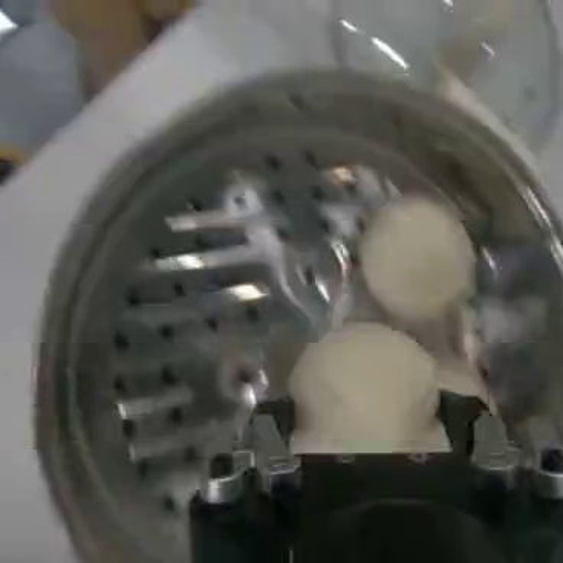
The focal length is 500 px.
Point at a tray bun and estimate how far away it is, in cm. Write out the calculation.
Position in the image: (415, 254)
Edges: (389, 202), (445, 316)
Size in the image = √((445 - 389)² + (316 - 202)²) = 127 px
Actual size ≈ 8.0 cm
Distance = focal length × actual size / size in the image = 500 × 8.0 / 127 = 31.5 cm
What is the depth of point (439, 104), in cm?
27.4
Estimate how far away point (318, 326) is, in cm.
31.3
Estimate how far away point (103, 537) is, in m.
0.23
